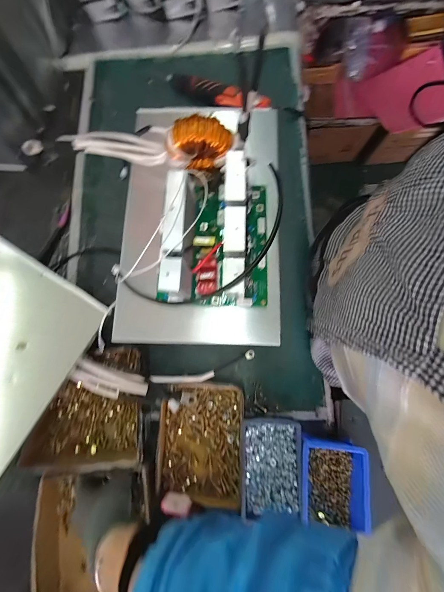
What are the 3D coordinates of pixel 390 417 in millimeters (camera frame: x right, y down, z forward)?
(122, 85, 201)

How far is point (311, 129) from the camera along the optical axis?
1.05 metres

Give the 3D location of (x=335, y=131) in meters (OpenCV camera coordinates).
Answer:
(0.493, -0.720, 1.067)

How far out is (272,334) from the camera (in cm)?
39.4

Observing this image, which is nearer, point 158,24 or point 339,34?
point 158,24

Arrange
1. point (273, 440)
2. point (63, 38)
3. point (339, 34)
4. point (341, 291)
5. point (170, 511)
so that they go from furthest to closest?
1. point (339, 34)
2. point (63, 38)
3. point (273, 440)
4. point (170, 511)
5. point (341, 291)

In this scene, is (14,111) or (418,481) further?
(14,111)

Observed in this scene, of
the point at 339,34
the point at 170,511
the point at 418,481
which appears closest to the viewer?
the point at 418,481

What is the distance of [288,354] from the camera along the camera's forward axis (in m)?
0.52

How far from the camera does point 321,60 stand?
36.21 inches

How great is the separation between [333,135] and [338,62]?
26.3cm

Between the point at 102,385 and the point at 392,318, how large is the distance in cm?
41.5

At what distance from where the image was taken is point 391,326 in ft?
0.64

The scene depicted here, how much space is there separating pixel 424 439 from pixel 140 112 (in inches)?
22.24

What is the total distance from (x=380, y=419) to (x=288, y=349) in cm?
31.2

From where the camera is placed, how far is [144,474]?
17.60 inches

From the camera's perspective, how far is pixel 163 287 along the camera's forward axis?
0.31 m

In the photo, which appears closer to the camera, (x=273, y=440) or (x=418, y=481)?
(x=418, y=481)

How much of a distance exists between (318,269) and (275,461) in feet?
1.04

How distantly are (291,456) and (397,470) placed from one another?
0.31 metres

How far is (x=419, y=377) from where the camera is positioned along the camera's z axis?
0.17 meters

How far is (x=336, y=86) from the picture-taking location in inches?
40.75

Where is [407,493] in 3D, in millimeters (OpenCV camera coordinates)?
(111, 115, 171)
